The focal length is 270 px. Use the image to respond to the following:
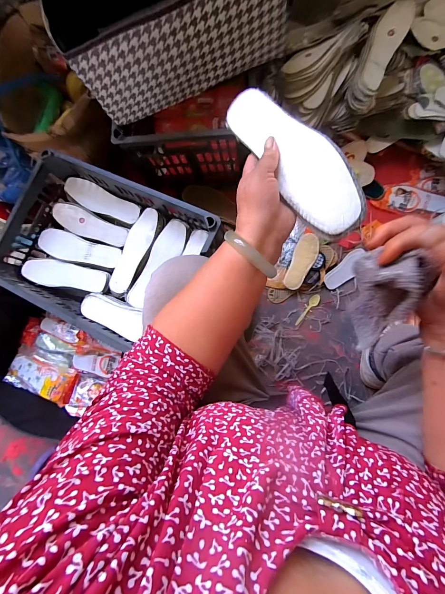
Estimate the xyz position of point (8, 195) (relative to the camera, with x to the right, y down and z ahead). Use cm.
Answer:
(-62.8, -29.6, 79.7)

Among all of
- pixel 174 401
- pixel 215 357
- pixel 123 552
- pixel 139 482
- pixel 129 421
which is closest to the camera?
pixel 123 552

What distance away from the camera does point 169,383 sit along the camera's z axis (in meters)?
0.287

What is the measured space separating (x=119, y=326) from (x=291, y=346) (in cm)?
47.6

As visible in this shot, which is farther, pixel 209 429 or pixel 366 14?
pixel 366 14

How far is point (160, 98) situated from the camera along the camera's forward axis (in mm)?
597

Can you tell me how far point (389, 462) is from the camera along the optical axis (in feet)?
0.823

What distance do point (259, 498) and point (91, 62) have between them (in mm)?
690

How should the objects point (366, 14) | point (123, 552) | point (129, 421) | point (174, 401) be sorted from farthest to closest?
1. point (366, 14)
2. point (174, 401)
3. point (129, 421)
4. point (123, 552)

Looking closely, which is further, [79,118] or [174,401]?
[79,118]

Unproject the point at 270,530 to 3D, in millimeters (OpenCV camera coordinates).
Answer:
(31, 151, 175)

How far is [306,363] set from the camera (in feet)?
2.536

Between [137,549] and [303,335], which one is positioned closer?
[137,549]

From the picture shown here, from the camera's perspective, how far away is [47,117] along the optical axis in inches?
29.84

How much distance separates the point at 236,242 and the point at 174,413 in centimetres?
18.9

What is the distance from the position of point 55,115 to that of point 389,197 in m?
0.997

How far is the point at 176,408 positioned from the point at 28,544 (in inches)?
5.63

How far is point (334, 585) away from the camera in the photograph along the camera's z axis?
6.47 inches

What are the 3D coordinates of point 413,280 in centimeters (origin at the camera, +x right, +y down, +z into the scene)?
(16.6, -1.4, 23.6)

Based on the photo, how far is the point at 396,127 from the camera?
0.746 metres

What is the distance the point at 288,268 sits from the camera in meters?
0.781

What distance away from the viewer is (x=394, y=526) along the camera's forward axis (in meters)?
0.185

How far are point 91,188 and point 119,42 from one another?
345mm
